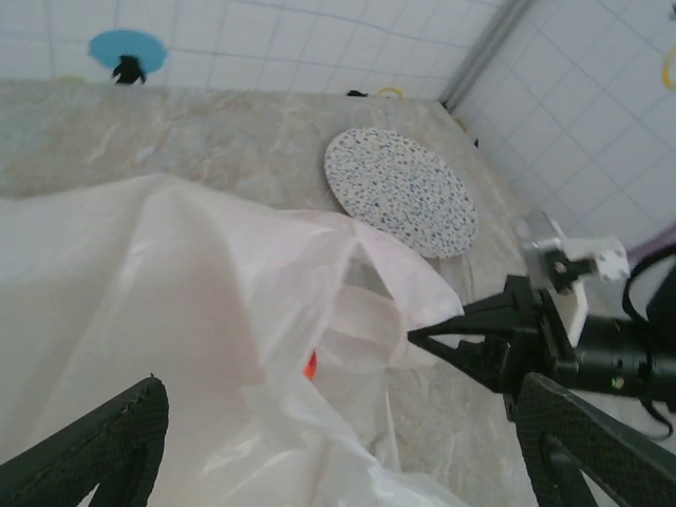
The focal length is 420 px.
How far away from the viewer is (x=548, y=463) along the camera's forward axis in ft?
0.27

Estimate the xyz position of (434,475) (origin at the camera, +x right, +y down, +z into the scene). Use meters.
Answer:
(0.091, 0.205, 0.383)

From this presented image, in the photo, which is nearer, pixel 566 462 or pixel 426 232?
pixel 566 462

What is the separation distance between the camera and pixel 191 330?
0.24 m

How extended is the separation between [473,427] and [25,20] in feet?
2.11

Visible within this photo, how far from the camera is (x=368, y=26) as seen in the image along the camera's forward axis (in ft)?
2.14

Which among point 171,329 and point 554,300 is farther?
point 554,300

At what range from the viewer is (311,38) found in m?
0.62

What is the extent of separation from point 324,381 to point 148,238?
0.23 metres

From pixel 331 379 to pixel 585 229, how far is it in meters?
0.58

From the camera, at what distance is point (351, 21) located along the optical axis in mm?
630

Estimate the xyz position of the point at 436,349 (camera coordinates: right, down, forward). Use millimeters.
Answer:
(76, 71, 314)

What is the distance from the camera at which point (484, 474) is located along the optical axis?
40.4 centimetres

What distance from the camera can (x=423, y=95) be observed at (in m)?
0.86

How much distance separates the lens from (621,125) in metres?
0.66

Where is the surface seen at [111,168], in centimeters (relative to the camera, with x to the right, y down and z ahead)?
(-24.1, -9.3, 43.9)

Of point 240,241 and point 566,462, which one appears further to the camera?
point 240,241

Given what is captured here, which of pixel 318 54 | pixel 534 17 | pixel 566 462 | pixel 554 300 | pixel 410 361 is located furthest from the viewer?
pixel 534 17

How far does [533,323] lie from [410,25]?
596 mm

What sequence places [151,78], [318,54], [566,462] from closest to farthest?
[566,462], [151,78], [318,54]

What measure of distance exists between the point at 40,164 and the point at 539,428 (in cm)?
48.5

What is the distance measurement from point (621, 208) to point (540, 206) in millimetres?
138

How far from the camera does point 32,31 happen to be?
1.477ft
